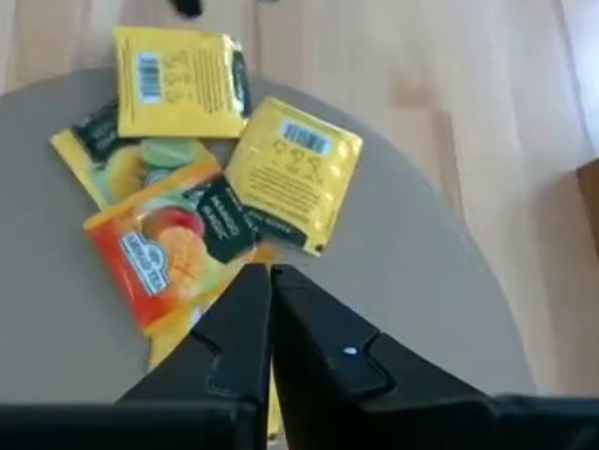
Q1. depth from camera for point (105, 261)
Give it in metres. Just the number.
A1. 0.265

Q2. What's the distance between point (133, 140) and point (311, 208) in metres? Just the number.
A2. 0.103

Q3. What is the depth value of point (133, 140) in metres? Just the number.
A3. 0.281

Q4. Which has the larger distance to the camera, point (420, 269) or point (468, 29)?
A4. point (468, 29)

